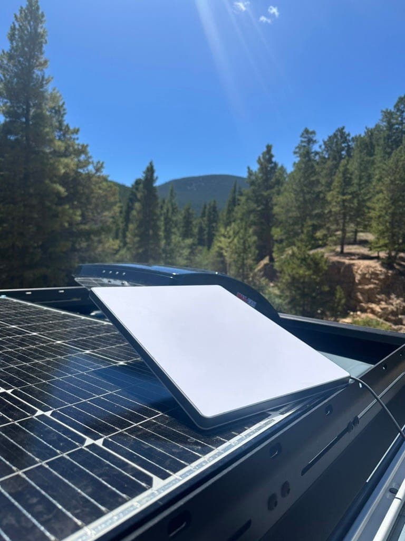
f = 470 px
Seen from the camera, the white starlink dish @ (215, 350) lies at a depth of 0.605 m.
